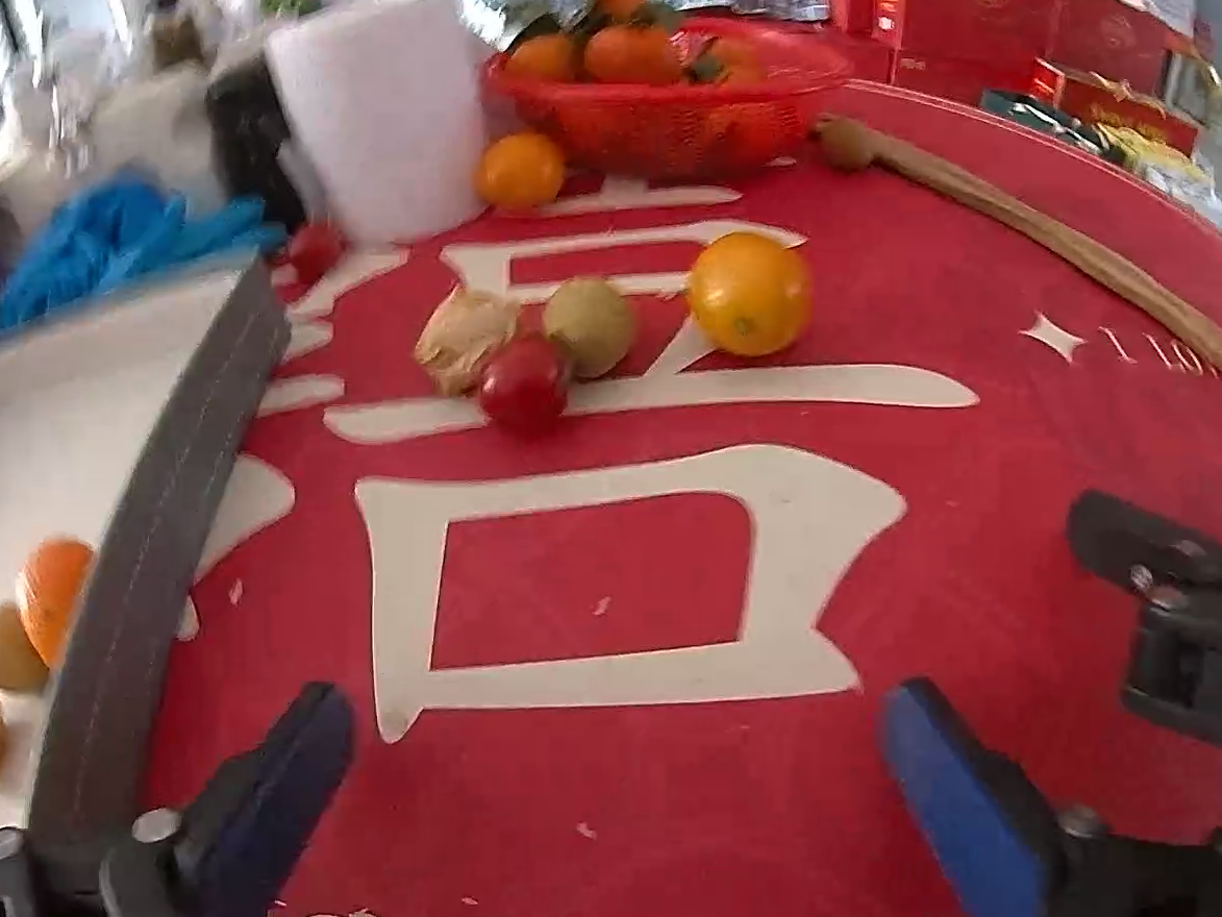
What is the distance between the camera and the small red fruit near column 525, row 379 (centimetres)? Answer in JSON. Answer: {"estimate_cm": 14.5}
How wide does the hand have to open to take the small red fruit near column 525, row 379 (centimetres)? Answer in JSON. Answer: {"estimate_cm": 2.0}
